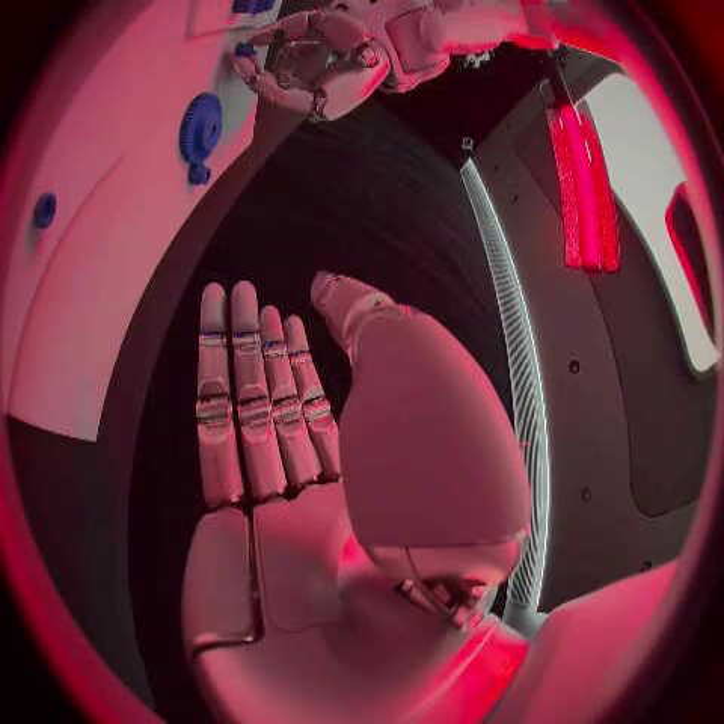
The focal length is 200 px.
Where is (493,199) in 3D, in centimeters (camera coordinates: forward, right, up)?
(161.4, 144.6, 136.3)

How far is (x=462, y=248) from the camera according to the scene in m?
1.38

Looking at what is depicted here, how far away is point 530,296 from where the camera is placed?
1.25 metres

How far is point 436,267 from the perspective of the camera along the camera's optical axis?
1117 millimetres

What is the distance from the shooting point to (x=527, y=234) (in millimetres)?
1269

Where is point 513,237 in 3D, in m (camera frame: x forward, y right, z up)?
(1.409, 1.428, 0.899)

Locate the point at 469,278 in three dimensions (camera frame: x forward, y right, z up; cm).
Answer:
(132.4, 82.9, 48.4)

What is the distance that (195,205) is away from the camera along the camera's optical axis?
0.17 meters

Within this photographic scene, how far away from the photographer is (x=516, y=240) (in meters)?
1.38

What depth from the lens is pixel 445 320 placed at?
3.408 ft

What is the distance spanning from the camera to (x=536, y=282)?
47.41 inches

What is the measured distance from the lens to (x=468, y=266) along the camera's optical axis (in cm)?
136.1
